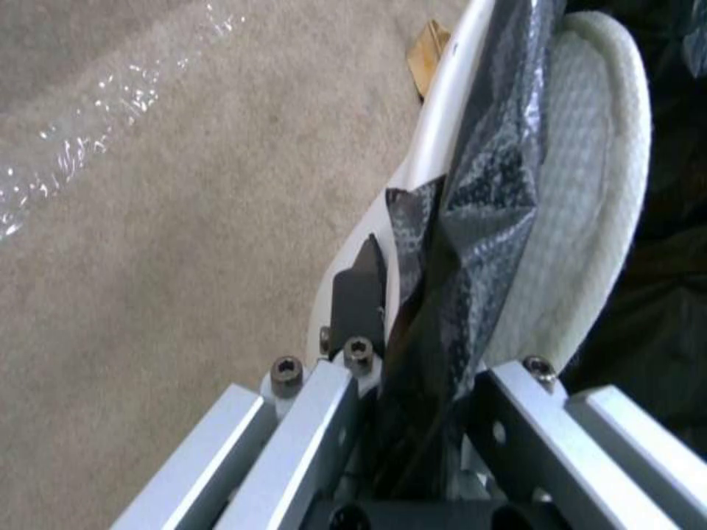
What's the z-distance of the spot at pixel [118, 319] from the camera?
approx. 36.7 cm
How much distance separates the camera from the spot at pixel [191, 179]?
approx. 45.5 cm
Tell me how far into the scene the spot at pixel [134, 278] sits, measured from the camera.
approx. 38.6 cm
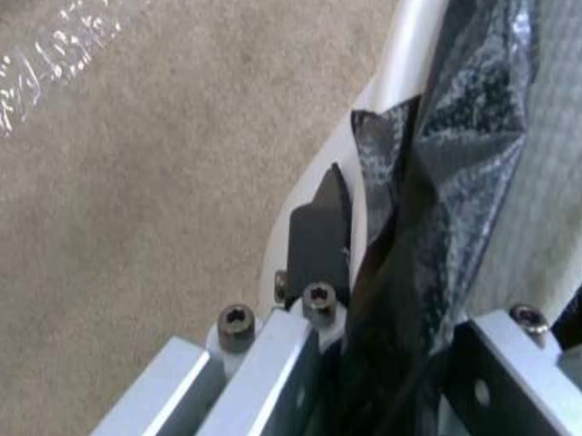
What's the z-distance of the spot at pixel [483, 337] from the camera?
approx. 8.4 cm
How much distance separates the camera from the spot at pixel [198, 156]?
approx. 49.5 cm
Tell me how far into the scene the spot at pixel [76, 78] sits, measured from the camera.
approx. 43.9 cm
